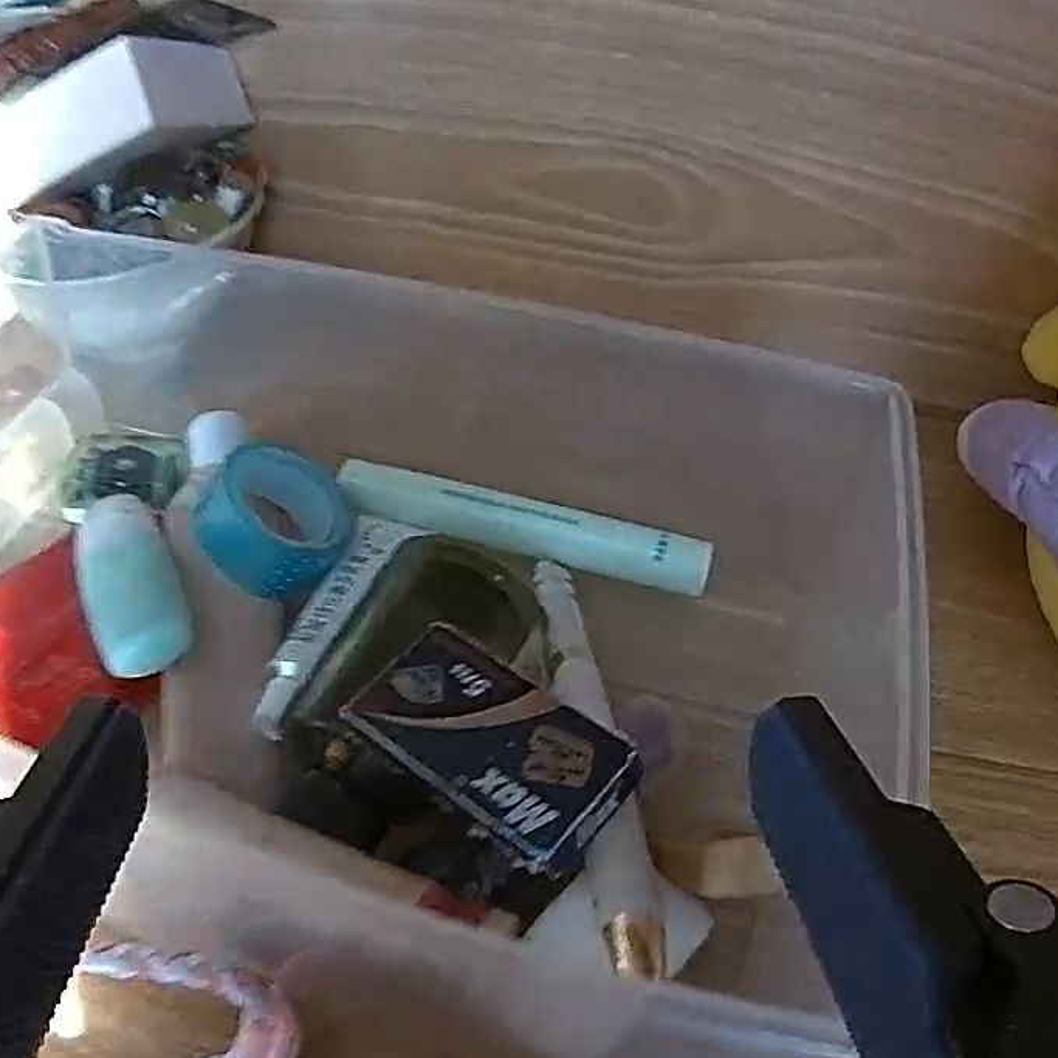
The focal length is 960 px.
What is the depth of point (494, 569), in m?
0.209
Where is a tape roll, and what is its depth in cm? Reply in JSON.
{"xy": [274, 521], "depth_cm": 24.4}
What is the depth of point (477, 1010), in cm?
13.9
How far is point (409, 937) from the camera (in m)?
0.118
